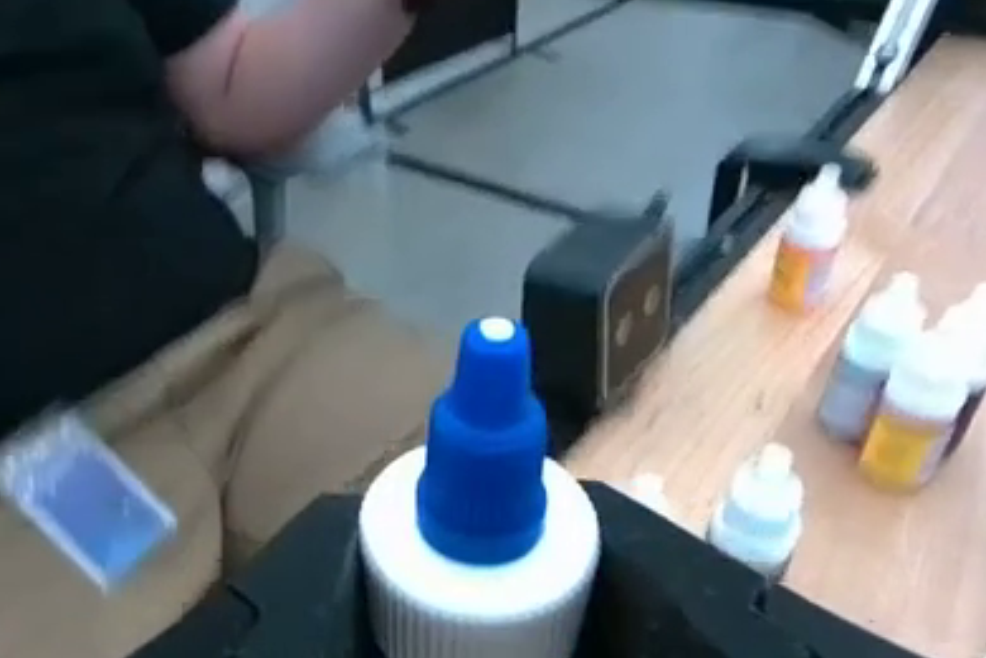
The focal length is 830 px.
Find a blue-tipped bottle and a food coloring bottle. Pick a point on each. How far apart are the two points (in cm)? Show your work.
Blue-tipped bottle: pixel (476, 509), depth ≈ 8.3 cm
Food coloring bottle: pixel (886, 327), depth ≈ 21.8 cm
Gap in the image plane ≈ 12.6 cm
Depth gap = 21.8 - 8.3 = 13.5 cm
Distance = √(gap in the image plane² + depth gap²) = √(12.6² + 13.5²) = 18.5 cm
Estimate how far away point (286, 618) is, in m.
0.069
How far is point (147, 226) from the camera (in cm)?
53.6
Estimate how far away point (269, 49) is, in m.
0.578
